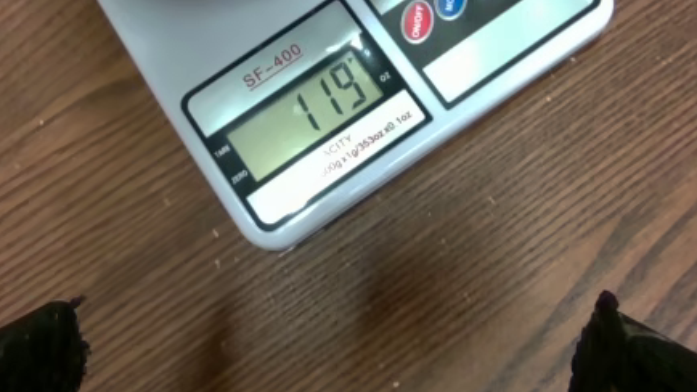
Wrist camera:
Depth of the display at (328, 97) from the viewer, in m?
Depth: 0.177 meters.
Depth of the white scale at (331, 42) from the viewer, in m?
Depth: 0.180 meters.
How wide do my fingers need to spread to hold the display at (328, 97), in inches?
That'd be about 0.8 inches.
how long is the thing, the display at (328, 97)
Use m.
around 0.051 meters
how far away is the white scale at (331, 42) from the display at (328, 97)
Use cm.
Around 1.9 centimeters.
